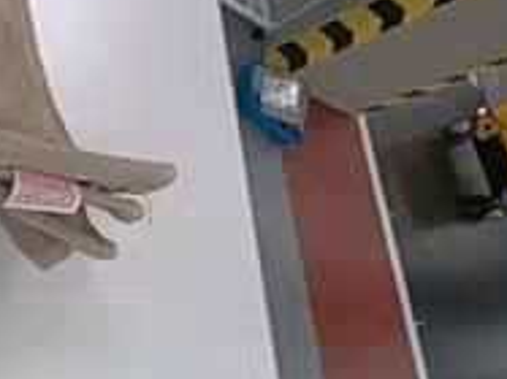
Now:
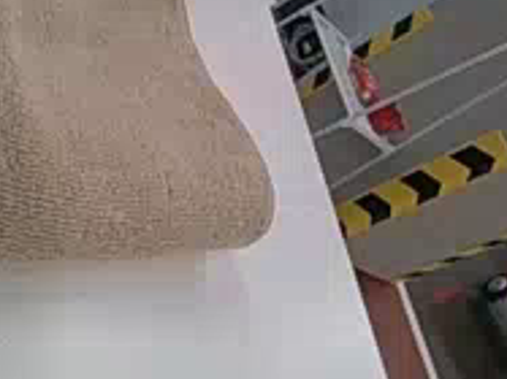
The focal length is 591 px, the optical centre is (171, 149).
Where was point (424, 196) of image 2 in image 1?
[388, 23]
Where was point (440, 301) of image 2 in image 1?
[401, 140]
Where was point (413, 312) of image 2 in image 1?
[371, 147]
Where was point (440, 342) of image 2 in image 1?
[394, 174]
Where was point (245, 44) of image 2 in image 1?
out of view
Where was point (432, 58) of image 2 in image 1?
out of view
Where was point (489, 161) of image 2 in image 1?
out of view
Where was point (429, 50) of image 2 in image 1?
out of view
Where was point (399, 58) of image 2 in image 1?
out of view
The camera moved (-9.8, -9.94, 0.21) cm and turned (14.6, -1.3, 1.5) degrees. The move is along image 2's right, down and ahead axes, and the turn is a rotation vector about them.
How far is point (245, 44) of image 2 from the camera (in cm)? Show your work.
Same point in image 1: out of view, so can't triangulate
Depth by eye ~ 51.9 cm
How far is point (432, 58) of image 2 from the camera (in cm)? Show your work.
Same point in image 1: out of view, so can't triangulate
Depth by eye ~ 219.9 cm
